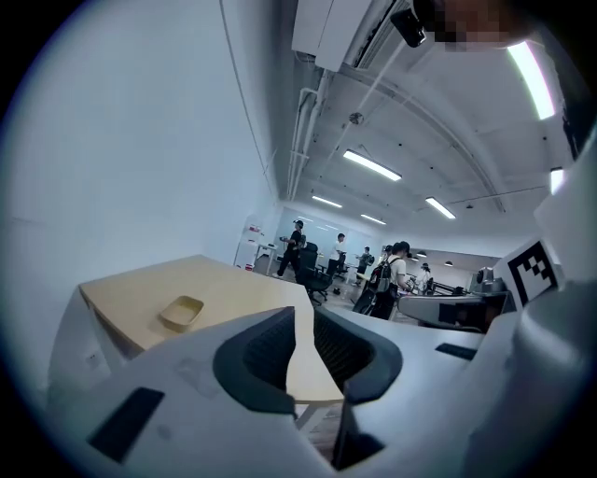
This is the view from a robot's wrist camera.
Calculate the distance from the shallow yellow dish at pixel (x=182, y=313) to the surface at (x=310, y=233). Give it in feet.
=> Roughly 14.3 feet.
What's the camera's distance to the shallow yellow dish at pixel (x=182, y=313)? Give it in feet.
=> Roughly 1.3 feet.
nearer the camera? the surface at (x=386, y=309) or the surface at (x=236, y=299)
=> The surface at (x=236, y=299).
